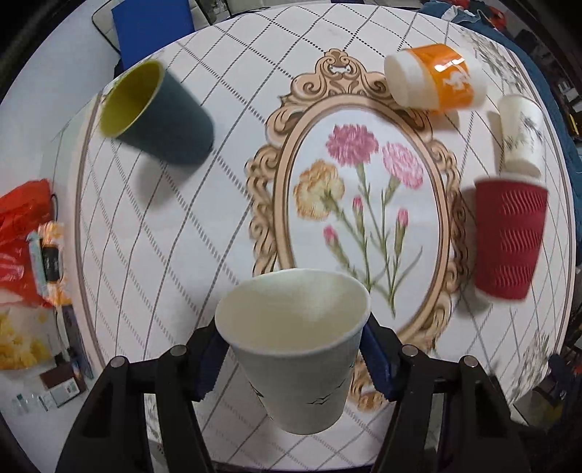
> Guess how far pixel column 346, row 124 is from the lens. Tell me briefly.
The distance from the camera to pixel column 346, row 124 is 20.4 centimetres.
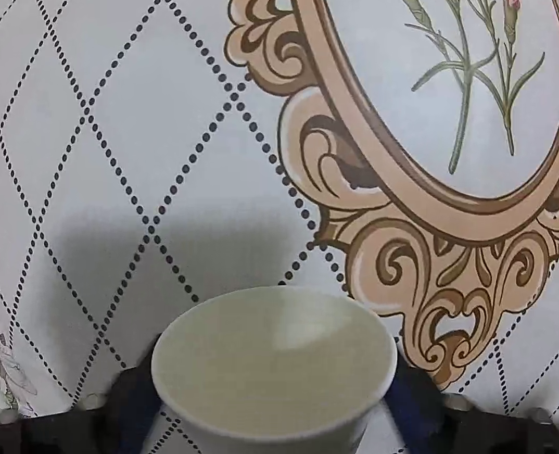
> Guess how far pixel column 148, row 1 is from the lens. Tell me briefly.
The distance from the camera to pixel column 148, row 1 is 11.1 centimetres.
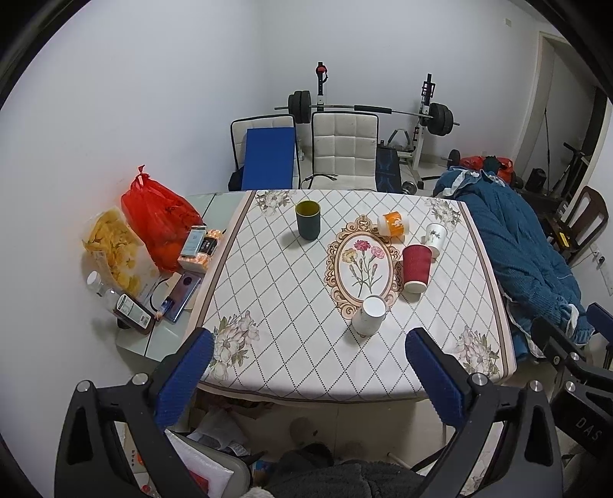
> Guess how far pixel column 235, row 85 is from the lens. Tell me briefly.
The distance from the camera to pixel column 235, row 85 is 116.3 centimetres.
